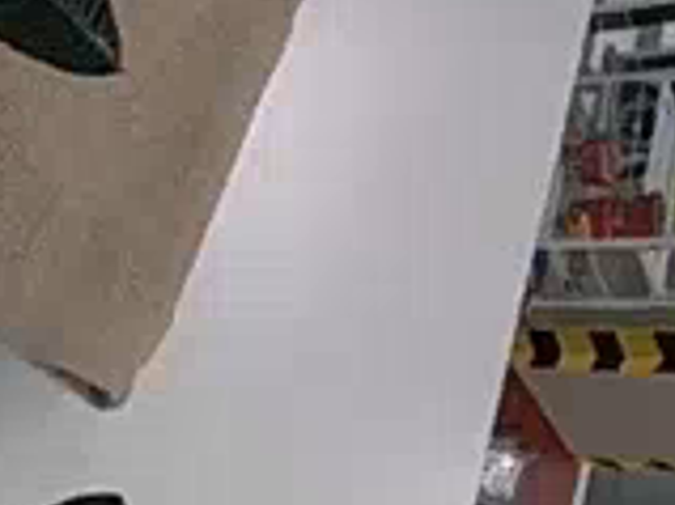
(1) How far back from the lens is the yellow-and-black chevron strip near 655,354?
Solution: 97.0 in.
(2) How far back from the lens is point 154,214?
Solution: 15.8 in.
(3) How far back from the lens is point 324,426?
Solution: 20.2 in.
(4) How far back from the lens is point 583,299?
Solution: 84.6 in.
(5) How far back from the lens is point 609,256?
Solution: 86.1 in.
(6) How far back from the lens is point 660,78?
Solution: 95.2 in.
